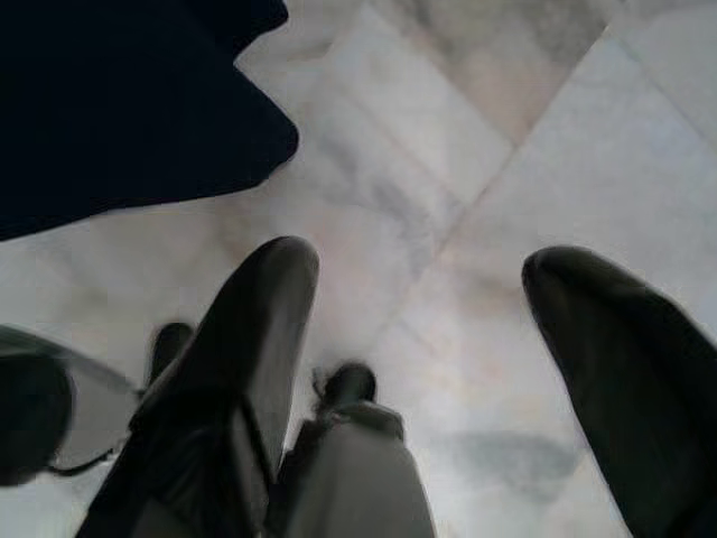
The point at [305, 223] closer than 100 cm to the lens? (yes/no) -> Yes.
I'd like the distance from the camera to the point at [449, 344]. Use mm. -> About 605 mm.
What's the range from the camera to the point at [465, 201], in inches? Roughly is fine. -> About 24 in.
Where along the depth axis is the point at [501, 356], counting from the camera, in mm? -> About 603 mm.
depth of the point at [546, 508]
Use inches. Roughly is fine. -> About 23 in.
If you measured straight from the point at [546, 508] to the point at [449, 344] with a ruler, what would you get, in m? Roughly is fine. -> About 0.25 m.
